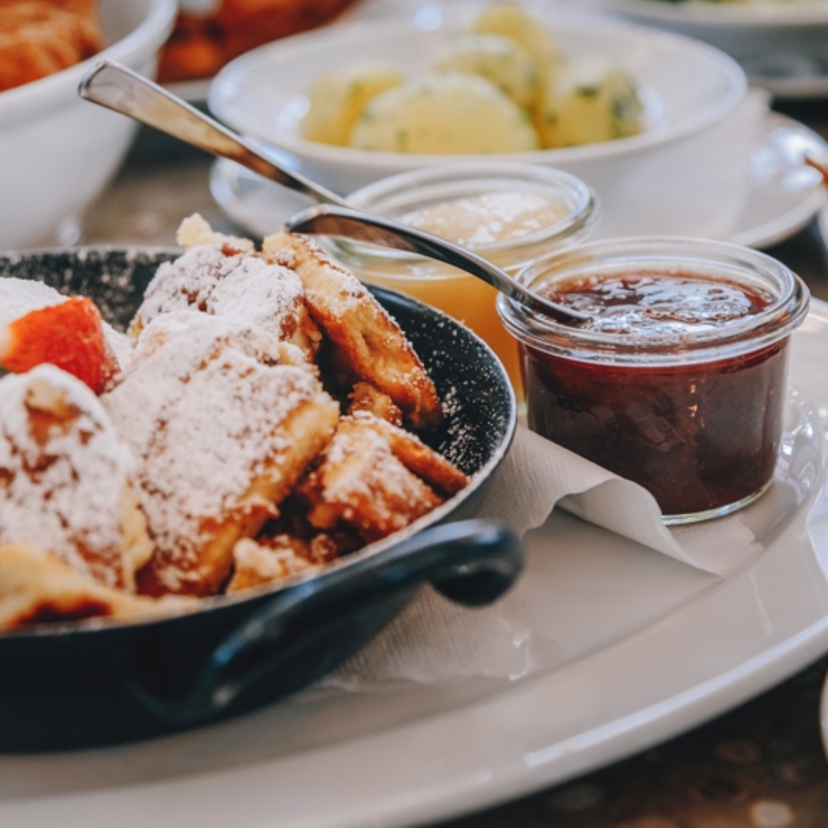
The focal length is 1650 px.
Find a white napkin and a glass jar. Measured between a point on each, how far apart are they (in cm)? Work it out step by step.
White napkin: pixel (525, 510), depth ≈ 42.1 cm
Glass jar: pixel (665, 364), depth ≈ 41.8 cm
Difference in the image plane ≈ 5.1 cm
Depth difference = 42.1 − 41.8 = 0.3 cm
Straight-line distance = √(difference in the image plane² + depth difference²) = √(5.1² + 0.3²) = 5.1 cm
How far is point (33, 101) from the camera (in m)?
0.575
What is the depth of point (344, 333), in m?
0.430
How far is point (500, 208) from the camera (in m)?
0.531
